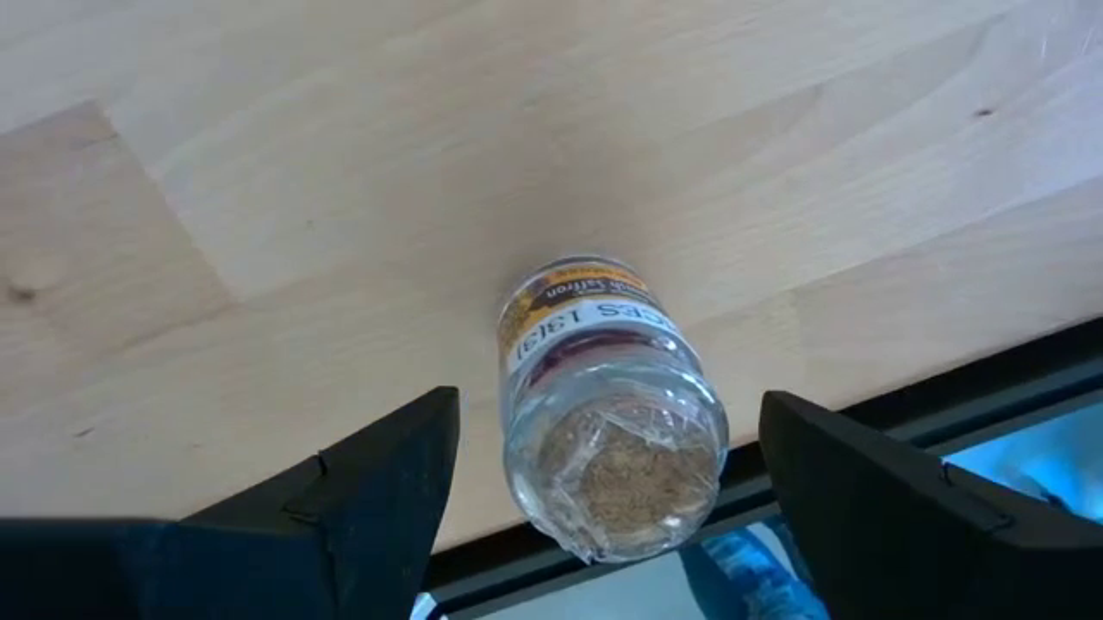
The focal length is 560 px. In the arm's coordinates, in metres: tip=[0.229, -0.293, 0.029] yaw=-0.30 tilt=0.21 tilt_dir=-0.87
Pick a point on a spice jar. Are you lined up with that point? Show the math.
Spice jar: pixel (602, 405)
Going straight down, the gripper lands at: (608, 412)
Offset right in the image ≈ -0.006 m
Offset up in the image ≈ 0.016 m
Image right, in the arm's axes = (cos(yaw), sin(yaw)) = (cos(-0.30), sin(-0.30)) = (0.955, -0.296)
Image up, in the arm's axes = (-sin(yaw), cos(yaw)) = (0.296, 0.955)
Move = offset right * image right + offset up * image up = -0.006 * (0.955, -0.296) + 0.016 * (0.296, 0.955) = (-0.001, 0.017) m
New position = tip + move = (0.229, -0.293) + (-0.001, 0.017) = (0.228, -0.276) m
Distance to move = sqrt((-0.001)^2 + 0.017^2) = 0.017 m
Lined up (within 0.02 m)? 0.017 < 0.02, so yes
